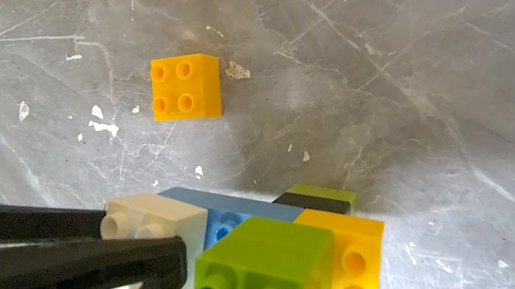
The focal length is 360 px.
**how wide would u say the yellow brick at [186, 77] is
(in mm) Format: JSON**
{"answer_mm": 33}

